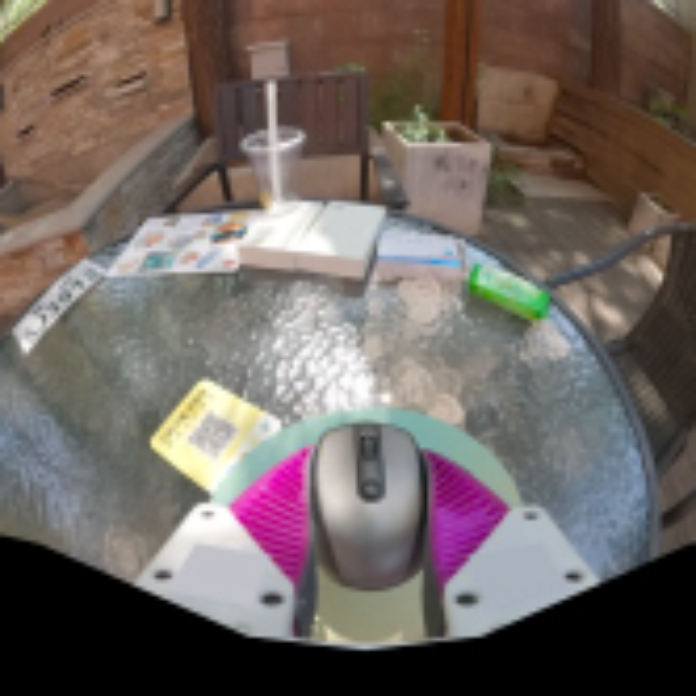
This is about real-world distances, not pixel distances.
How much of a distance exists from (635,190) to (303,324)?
2900 millimetres

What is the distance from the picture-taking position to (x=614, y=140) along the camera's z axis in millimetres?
1942

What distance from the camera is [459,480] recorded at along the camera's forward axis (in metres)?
0.12

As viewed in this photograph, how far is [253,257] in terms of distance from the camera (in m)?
0.41

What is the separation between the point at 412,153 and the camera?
1.37 metres

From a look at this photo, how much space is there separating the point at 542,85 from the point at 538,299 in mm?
3482

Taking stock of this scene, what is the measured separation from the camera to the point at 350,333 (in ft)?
1.15

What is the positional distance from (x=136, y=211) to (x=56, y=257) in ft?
1.89

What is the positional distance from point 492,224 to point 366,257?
1805 millimetres

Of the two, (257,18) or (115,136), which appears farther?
(115,136)

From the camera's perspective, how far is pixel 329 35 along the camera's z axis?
2.20m

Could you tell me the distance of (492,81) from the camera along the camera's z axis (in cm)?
239.8

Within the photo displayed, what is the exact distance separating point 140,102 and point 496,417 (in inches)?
134.50

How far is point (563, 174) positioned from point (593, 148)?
38.4 centimetres

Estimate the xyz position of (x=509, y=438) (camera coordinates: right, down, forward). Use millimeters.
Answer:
(129, 75, 271)

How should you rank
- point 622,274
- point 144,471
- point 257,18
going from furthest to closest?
point 257,18
point 622,274
point 144,471

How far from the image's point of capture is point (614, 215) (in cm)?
205.7

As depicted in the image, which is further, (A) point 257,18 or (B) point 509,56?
(B) point 509,56

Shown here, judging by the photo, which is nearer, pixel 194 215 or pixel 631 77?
pixel 194 215

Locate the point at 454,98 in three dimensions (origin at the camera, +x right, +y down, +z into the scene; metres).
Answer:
(0.596, -1.402, 1.660)

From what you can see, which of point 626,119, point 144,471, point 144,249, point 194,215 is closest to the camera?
point 144,471

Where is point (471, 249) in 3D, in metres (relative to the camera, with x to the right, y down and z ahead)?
(0.157, -0.124, 0.437)

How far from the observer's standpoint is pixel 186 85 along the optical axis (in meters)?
2.18
